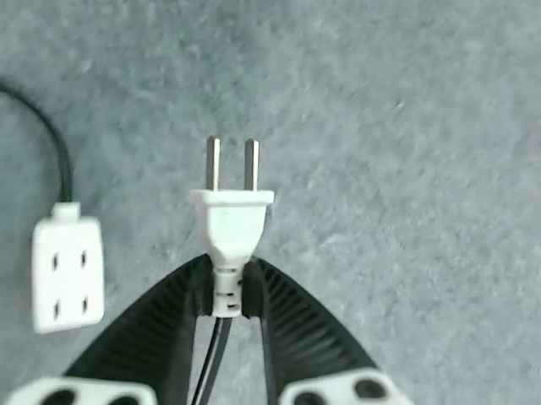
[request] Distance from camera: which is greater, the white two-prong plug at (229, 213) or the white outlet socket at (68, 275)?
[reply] white outlet socket
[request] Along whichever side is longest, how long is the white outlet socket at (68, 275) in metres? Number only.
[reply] 0.064
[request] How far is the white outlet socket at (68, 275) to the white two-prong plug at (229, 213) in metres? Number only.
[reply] 0.116
